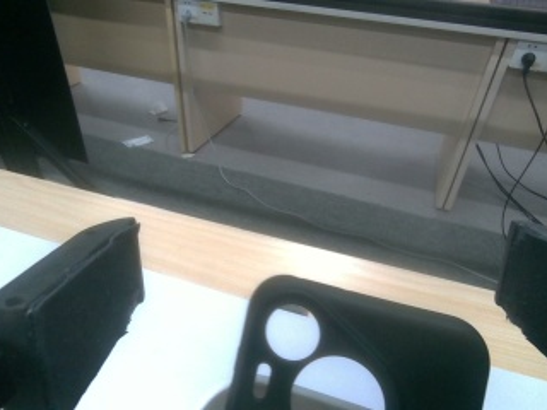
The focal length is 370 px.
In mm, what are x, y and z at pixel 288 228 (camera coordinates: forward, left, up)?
(1413, -56, -87)

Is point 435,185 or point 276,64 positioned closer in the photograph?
point 276,64

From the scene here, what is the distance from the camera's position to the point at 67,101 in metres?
1.286

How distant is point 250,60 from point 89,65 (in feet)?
2.610

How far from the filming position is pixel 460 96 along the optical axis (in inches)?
51.80

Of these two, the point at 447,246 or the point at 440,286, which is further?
the point at 447,246

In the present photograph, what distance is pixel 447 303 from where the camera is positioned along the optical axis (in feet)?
0.990

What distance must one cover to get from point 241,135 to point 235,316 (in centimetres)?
181.7

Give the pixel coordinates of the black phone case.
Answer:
(361, 354)

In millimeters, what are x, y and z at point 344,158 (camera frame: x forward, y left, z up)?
(1890, -363, 240)

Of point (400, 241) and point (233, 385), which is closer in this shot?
point (233, 385)

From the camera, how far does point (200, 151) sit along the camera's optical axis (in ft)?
6.116

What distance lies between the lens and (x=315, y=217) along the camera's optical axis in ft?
4.827

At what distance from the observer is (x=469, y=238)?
142.0 centimetres

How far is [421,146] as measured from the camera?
6.695 feet

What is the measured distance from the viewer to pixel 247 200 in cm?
153.6

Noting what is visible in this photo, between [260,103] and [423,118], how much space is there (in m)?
1.222

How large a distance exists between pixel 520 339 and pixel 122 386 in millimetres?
284
